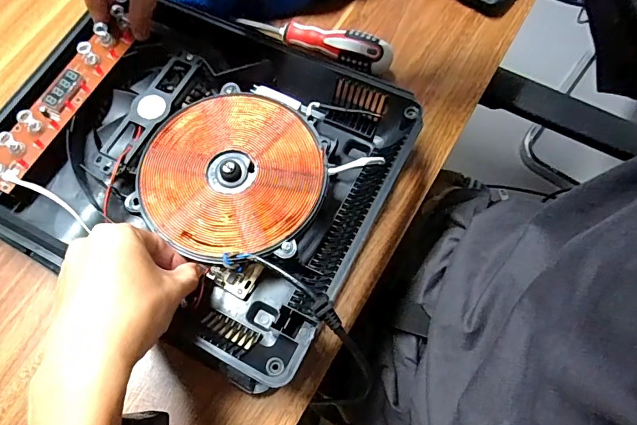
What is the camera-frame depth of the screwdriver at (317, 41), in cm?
43.5
